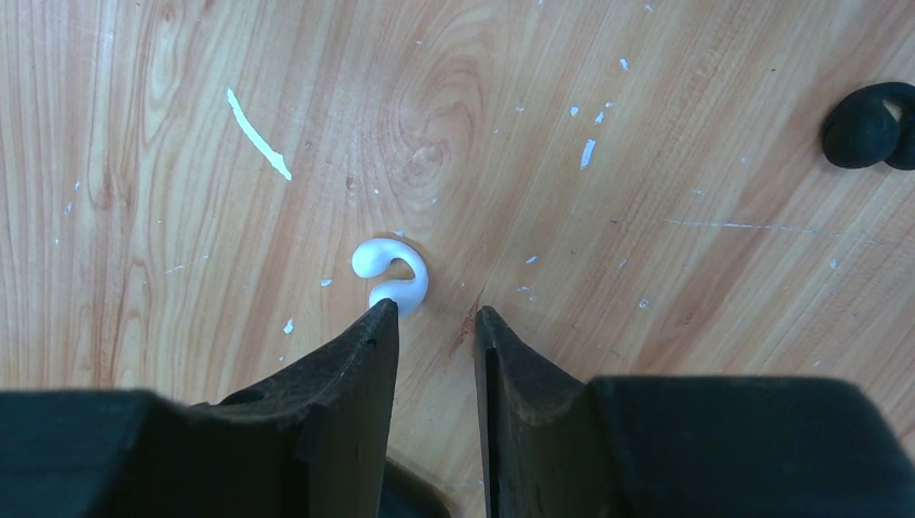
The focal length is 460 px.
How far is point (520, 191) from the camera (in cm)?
14.8
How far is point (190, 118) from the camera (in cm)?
15.5
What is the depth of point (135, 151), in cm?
16.2
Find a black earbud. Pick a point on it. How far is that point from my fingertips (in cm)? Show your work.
Where the fingertips would meet: at (434, 312), depth ≈ 14.9 cm
Black earbud: at (865, 139), depth ≈ 11.7 cm
Ahead = object depth - fingertip depth = 11.7 - 14.9 = -3.2 cm
Right of the fingertips ≈ 11.1 cm
Down from the fingertips ≈ -4.8 cm
Distance = sqrt(ahead^2 + right^2 + down^2) = sqrt((-3.2)^2 + 11.1^2 + (-4.8)^2) = 12.5 cm
